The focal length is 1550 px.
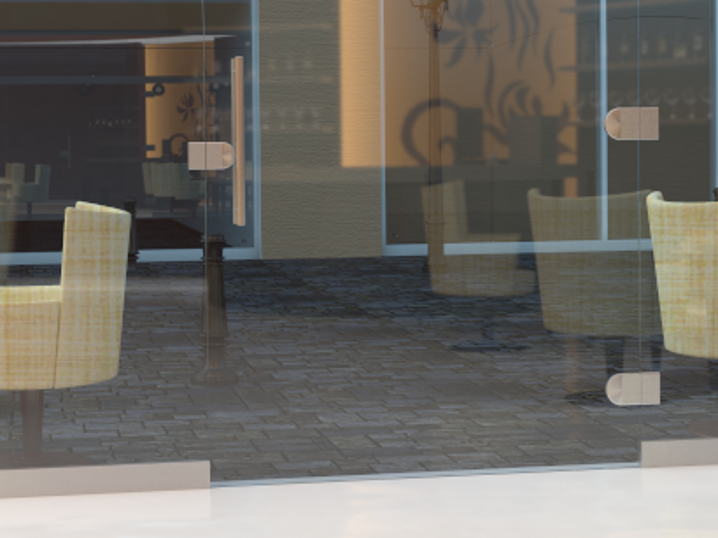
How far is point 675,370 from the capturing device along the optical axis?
5979 millimetres

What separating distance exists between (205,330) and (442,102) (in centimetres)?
120

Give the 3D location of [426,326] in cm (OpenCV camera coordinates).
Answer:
(25, 21, 576)

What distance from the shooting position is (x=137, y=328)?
218 inches

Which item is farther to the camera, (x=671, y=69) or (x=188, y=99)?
(x=671, y=69)

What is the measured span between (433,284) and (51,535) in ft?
5.53

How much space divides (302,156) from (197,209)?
427mm

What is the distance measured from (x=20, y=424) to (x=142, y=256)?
73 centimetres

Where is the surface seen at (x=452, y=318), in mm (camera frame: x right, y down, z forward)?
(344, 179, 5780)

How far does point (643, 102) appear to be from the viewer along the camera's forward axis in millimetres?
5875

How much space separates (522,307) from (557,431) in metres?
0.49

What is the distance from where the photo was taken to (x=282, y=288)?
5.64 meters

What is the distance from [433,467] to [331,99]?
1.41m

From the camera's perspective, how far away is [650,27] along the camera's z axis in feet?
19.2

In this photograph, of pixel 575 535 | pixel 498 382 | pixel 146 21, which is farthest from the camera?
pixel 498 382

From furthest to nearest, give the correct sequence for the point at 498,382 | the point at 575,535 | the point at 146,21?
the point at 498,382, the point at 146,21, the point at 575,535

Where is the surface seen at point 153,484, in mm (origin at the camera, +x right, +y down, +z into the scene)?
(-739, 771, 5579)

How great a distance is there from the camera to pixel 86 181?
5.46 metres

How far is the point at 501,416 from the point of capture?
19.2 feet

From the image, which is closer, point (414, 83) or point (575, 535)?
point (575, 535)

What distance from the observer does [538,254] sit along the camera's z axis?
5.83 meters

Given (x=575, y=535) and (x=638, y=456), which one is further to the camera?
(x=638, y=456)

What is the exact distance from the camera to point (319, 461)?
18.7 ft
